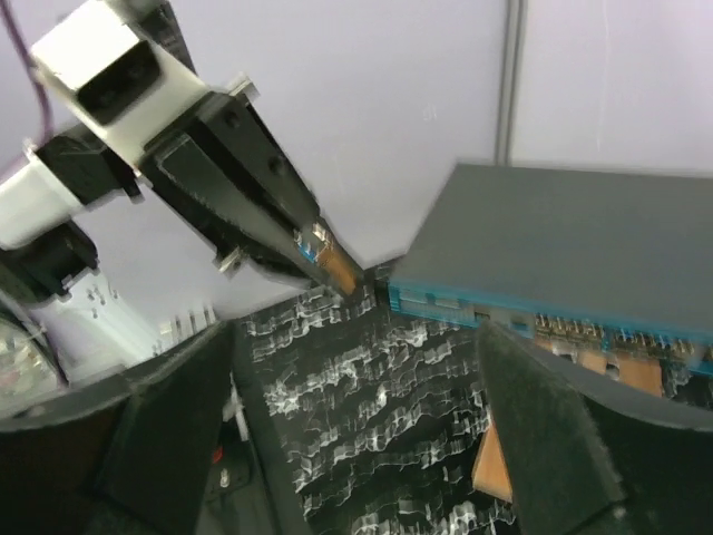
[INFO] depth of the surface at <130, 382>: 91 millimeters
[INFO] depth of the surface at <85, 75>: 179 millimeters
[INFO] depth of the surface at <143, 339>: 563 millimeters
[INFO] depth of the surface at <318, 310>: 892 millimeters
